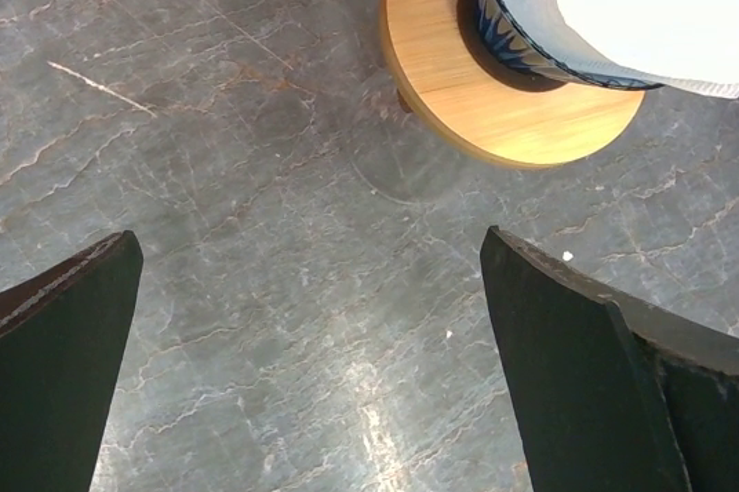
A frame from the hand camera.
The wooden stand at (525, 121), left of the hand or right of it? right
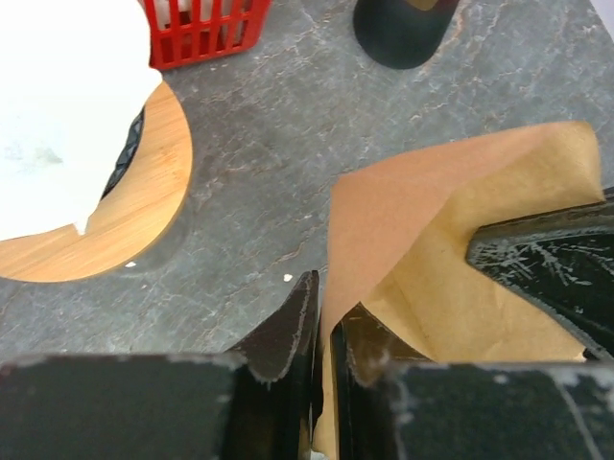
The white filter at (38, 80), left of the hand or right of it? left
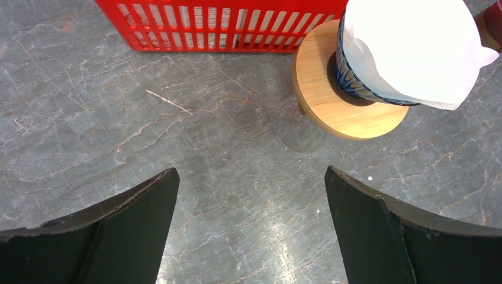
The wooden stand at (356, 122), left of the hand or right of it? right
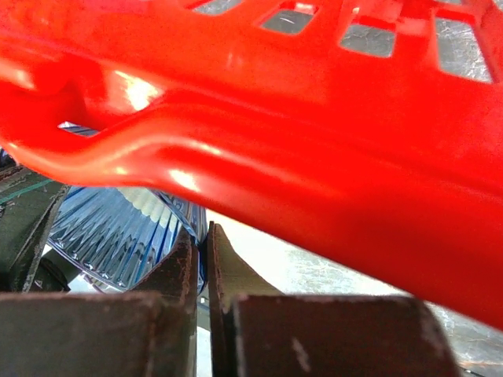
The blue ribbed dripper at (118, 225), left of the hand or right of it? left
